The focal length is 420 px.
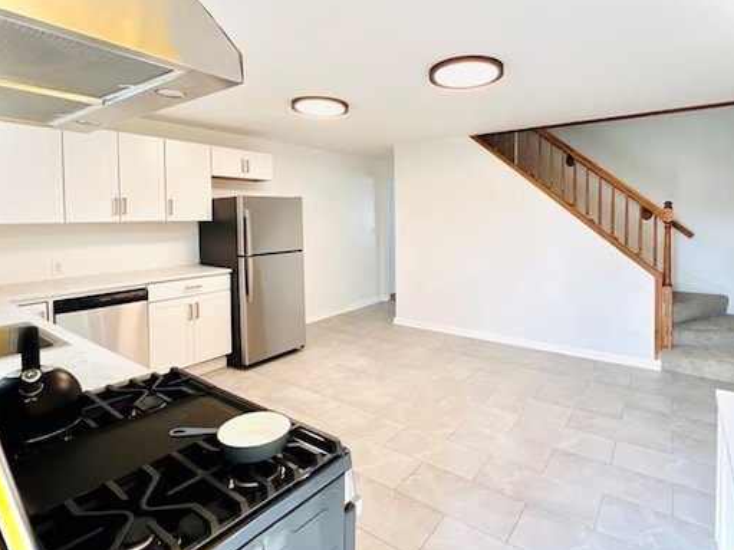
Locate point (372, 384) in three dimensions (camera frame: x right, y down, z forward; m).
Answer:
(0.06, 0.92, 3.56)

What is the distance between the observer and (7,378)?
1107 millimetres

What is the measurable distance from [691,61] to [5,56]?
3086 millimetres

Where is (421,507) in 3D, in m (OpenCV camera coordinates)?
(0.27, 1.14, 2.06)

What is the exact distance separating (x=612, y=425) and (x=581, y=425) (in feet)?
0.69

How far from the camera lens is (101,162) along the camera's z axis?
10.8ft

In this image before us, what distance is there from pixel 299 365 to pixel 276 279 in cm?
86

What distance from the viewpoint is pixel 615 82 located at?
2.73m

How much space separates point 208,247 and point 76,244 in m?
1.06

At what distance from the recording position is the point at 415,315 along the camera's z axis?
533 centimetres

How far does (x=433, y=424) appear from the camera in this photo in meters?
2.85

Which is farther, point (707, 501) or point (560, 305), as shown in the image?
point (560, 305)

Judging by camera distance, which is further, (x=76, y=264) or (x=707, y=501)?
(x=76, y=264)

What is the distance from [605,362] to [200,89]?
4206mm

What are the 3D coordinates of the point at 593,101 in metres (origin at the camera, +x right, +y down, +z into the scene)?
(1.77, -1.36, 3.18)

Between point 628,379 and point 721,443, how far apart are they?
6.78 ft

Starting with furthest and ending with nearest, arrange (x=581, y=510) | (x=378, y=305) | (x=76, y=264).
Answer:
(x=378, y=305) > (x=76, y=264) > (x=581, y=510)

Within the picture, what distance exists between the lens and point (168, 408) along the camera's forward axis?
1.22 m

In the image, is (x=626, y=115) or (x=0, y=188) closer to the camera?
(x=0, y=188)

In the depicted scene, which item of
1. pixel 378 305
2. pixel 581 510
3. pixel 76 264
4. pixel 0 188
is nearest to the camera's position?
pixel 581 510

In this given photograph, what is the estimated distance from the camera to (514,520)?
1.95m

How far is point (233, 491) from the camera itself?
0.82 meters

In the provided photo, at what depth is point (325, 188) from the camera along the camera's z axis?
5673 mm
